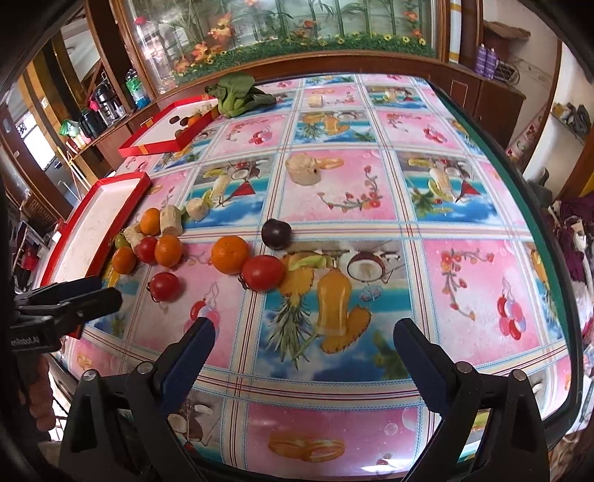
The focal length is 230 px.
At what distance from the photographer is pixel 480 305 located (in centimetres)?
15.6

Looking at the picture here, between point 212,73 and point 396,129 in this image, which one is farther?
point 212,73

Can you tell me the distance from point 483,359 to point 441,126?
0.383 m

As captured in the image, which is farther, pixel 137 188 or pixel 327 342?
pixel 137 188

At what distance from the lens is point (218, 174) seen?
11.86 inches

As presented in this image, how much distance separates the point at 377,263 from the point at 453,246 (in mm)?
86

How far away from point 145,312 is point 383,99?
0.555 meters

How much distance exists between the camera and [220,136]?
374 mm

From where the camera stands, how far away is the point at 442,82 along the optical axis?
0.865 m

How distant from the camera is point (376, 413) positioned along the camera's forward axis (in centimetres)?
12.6

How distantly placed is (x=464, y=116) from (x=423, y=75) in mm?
1002

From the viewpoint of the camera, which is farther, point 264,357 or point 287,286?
point 287,286

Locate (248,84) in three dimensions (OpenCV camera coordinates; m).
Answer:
(-0.112, -0.349, 0.361)

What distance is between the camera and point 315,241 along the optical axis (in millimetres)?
219

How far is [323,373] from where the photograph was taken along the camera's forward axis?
151 mm

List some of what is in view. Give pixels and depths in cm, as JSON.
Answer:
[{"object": "wooden cabinet", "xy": [282, 63], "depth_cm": 91.2}, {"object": "plum", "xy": [277, 233], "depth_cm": 20.3}, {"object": "tomato", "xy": [263, 273], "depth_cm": 17.9}]

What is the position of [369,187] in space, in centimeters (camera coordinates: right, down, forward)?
(7.6, -7.8, 24.7)

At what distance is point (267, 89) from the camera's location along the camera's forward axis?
1.597 ft
